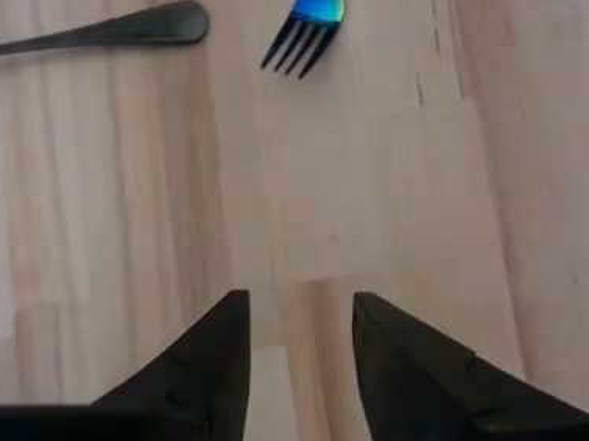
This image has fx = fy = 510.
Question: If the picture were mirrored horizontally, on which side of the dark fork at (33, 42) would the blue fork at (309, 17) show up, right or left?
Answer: left

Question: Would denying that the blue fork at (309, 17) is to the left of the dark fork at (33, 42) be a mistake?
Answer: no

